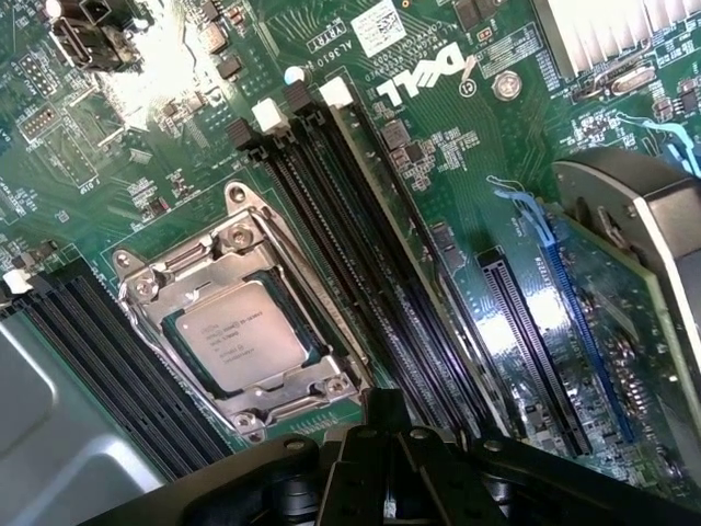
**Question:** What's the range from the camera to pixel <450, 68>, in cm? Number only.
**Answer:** 12.9

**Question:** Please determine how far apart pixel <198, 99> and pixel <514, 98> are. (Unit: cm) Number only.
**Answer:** 10.0

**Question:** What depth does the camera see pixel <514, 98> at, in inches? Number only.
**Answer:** 5.1

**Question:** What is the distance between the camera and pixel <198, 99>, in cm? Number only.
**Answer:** 14.1

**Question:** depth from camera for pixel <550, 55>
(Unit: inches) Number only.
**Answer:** 4.9

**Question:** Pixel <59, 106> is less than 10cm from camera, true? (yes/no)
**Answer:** No

